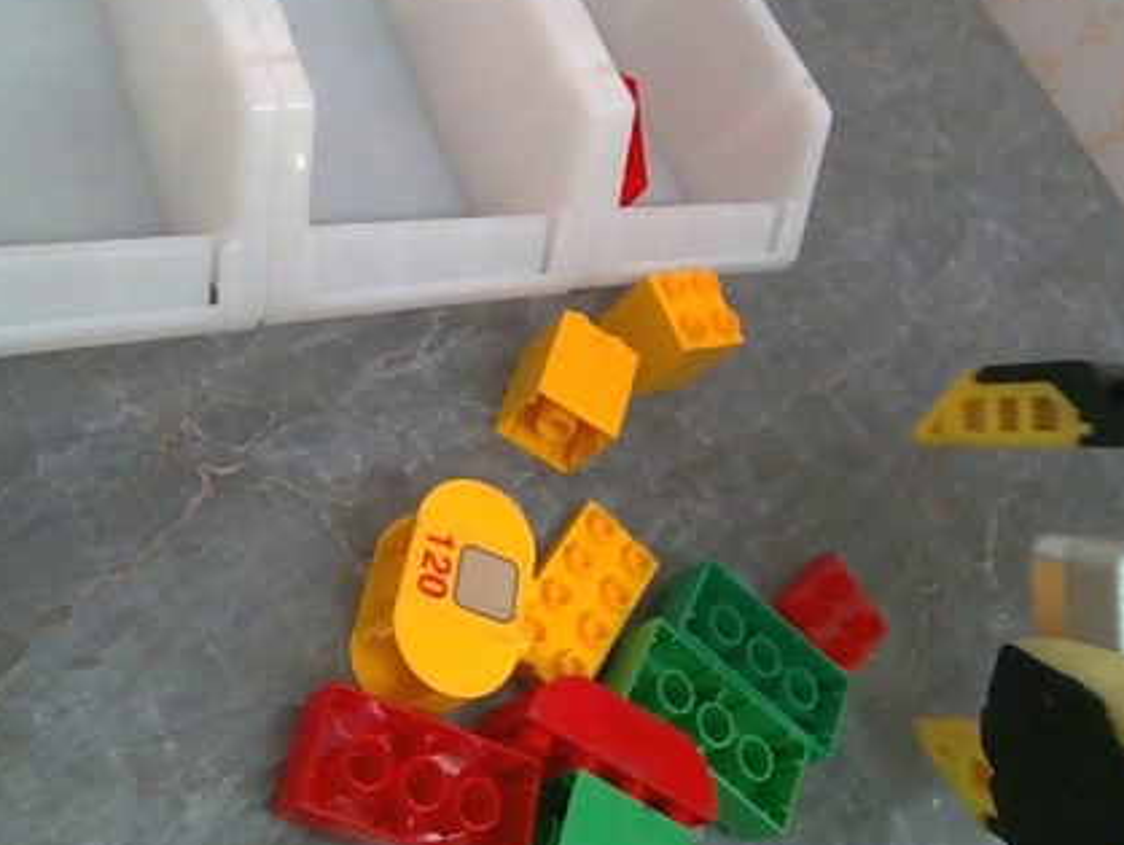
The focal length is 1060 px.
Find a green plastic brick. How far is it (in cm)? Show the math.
Pixel: (756, 754)
Endpoints: (640, 628), (789, 815)
Apparent size = sqrt((789 - 640)**2 + (815 - 628)**2) = 239 px
Actual size ~ 6.9 cm
Depth = focal length * actual size / apparent size = 1060 * 6.9 / 239 = 30.6 cm
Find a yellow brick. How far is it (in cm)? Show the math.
Pixel: (678, 318)
Endpoints: (647, 277), (697, 376)
Apparent size = sqrt((697 - 647)**2 + (376 - 277)**2) = 111 px
Actual size ~ 4.3 cm
Depth = focal length * actual size / apparent size = 1060 * 4.3 / 111 = 41.1 cm
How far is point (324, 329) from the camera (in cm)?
35.5
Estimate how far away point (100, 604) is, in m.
0.278
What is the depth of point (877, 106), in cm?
61.2
